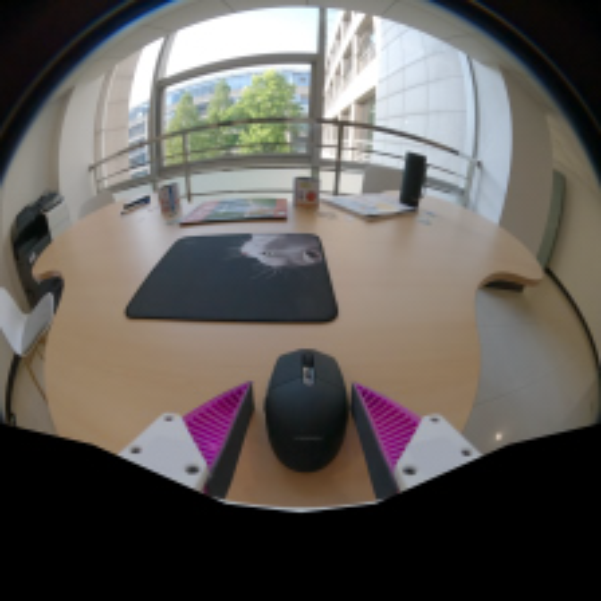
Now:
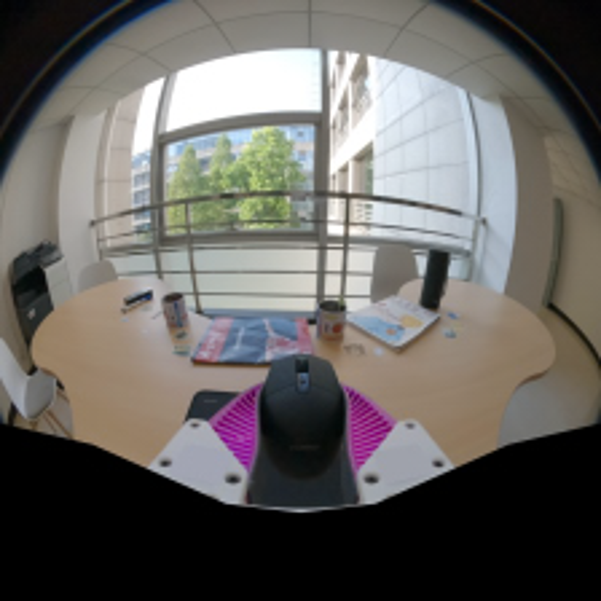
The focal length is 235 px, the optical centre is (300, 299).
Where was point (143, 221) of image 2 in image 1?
[142, 156]
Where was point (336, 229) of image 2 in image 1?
[329, 153]
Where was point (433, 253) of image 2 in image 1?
[411, 155]
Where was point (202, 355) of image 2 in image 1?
[189, 219]
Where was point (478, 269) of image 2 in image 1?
[473, 206]
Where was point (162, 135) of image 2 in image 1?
[161, 80]
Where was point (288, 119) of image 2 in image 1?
[285, 59]
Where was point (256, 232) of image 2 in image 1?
[251, 156]
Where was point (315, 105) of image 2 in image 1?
[311, 48]
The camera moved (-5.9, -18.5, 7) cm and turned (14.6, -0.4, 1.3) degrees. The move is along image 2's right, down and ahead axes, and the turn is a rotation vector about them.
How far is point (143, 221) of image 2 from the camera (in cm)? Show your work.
In image 1: (142, 156)
Lens distortion: too large to triangulate
Estimated depth: about 179.6 cm
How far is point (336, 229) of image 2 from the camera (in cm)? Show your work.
In image 1: (329, 153)
Lens distortion: too large to triangulate
Estimated depth: about 182.4 cm
